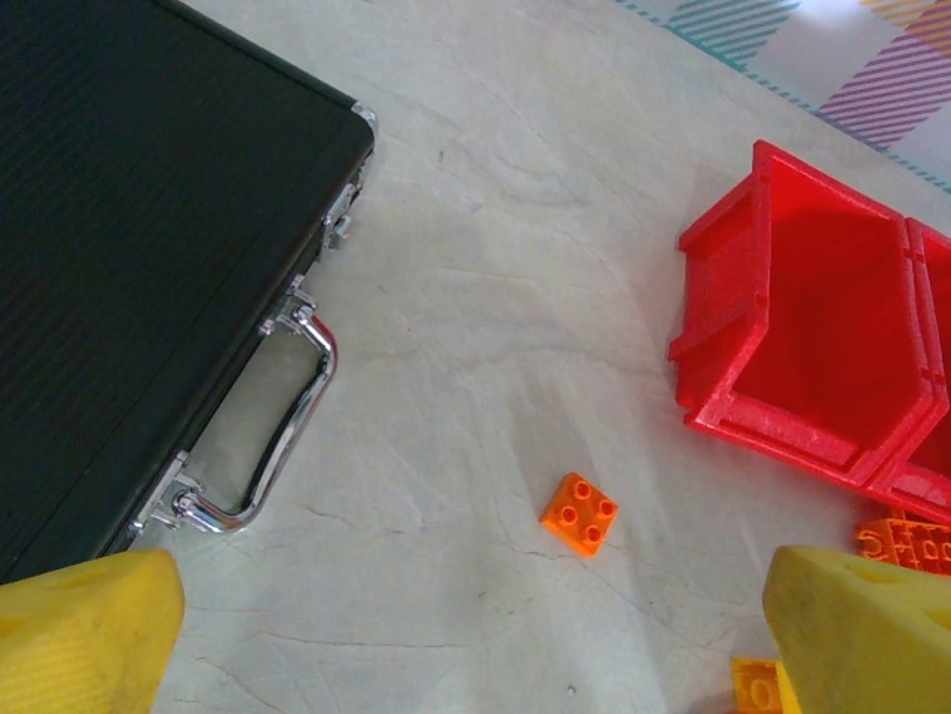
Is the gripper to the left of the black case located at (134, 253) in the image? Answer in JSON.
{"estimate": false}
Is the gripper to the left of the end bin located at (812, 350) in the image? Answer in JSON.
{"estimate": true}
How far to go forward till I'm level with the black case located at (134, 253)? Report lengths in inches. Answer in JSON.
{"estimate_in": 5.9}
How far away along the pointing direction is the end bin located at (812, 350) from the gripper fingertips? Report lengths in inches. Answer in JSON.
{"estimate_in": 11.6}
